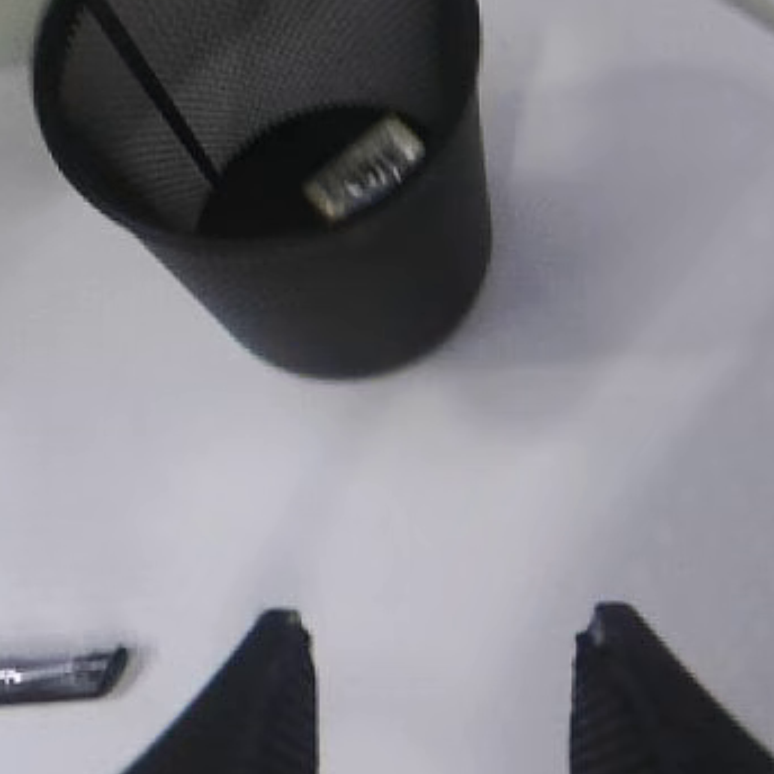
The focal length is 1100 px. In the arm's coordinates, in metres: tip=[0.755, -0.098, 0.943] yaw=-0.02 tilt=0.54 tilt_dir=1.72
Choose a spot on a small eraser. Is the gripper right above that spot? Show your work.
Small eraser: pixel (358, 174)
Spot straight below the gripper: (489, 571)
Offset right in the picture ≈ -0.034 m
Offset up in the picture ≈ 0.104 m
Picture right, in the arm's axes = (cos(yaw), sin(yaw)) = (cos(-0.02), sin(-0.02)) = (1.000, -0.020)
Picture up, in the arm's axes = (-sin(yaw), cos(yaw)) = (0.020, 1.000)
Move = offset right * picture right + offset up * picture up = -0.034 * (1.000, -0.020) + 0.104 * (0.020, 1.000) = (-0.032, 0.105) m
New position = tip + move = (0.755, -0.098) + (-0.032, 0.105) = (0.723, 0.007) m
Distance to move = sqrt((-0.032)^2 + 0.105^2) = 0.110 m
Lined up (within 0.02 m)? 0.110 >= 0.02, so no
